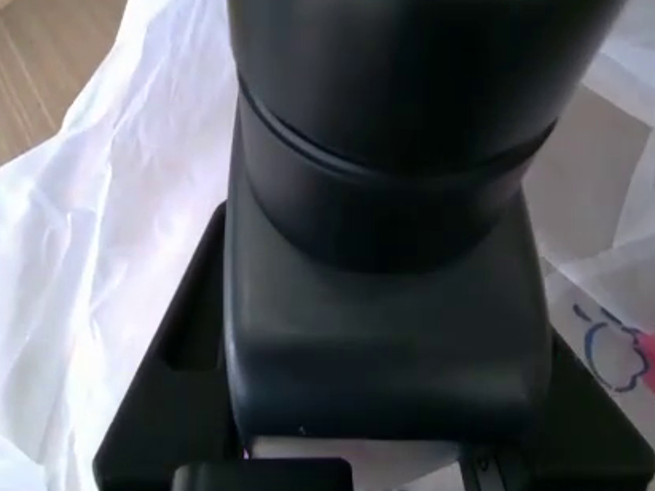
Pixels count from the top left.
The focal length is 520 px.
- Does the gap between the lens and pixel (370, 278) exceed 3.5 cm? Return a boolean.
- True
- depth from camera for pixel (464, 377)
- 7.0 cm.
- Estimate how far from the lens pixel (195, 29) is.
- 17.1 cm.
- What is the distance between the camera and pixel (177, 64)?
- 17.6 cm.
